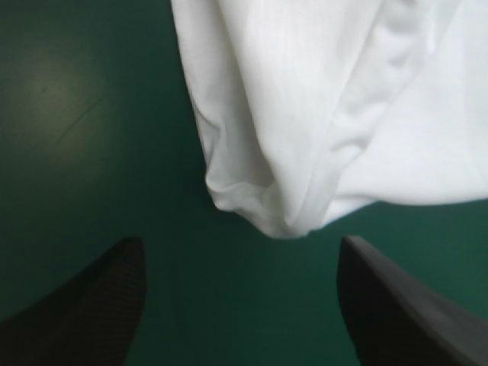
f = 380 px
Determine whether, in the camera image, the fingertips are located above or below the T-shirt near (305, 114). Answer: The fingertips appear below the T-shirt near (305, 114) in the camera image.
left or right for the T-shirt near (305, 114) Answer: Easy: right.
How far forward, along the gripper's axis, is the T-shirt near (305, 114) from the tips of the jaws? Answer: 23 mm more.
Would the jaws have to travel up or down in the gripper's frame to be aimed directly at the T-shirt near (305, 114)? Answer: Move the gripper up.
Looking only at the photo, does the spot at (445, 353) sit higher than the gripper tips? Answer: No.
